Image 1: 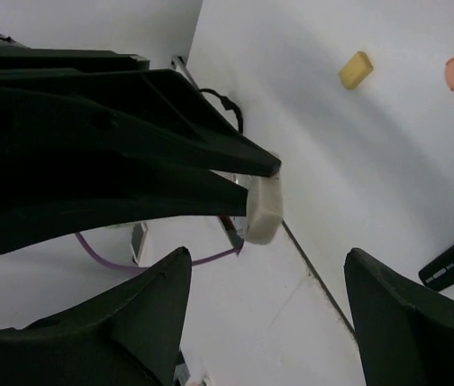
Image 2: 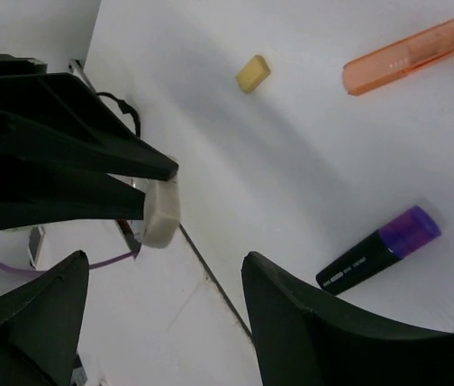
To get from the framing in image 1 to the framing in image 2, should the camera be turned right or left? right
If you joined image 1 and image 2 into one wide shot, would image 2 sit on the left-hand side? no
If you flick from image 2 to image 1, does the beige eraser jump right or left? right
